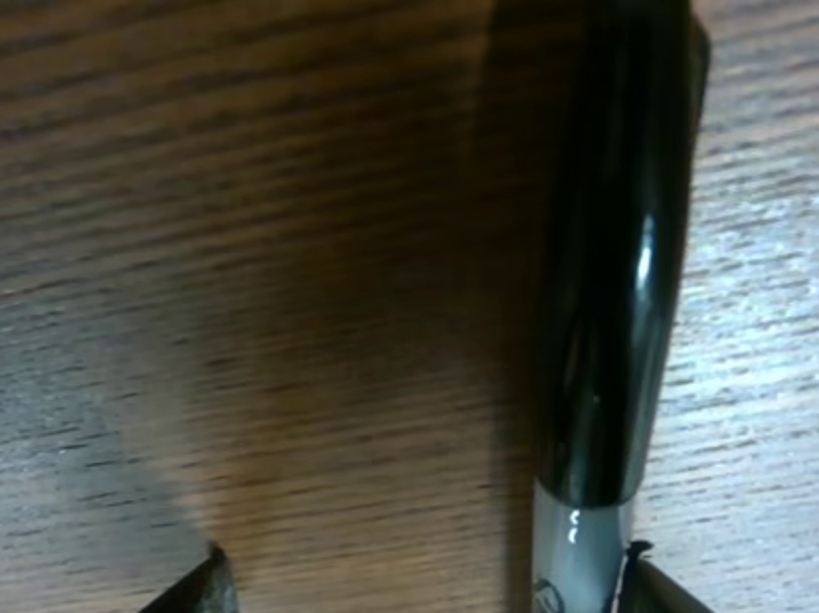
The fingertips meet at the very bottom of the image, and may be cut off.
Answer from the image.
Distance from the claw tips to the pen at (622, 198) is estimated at 6.3 cm.
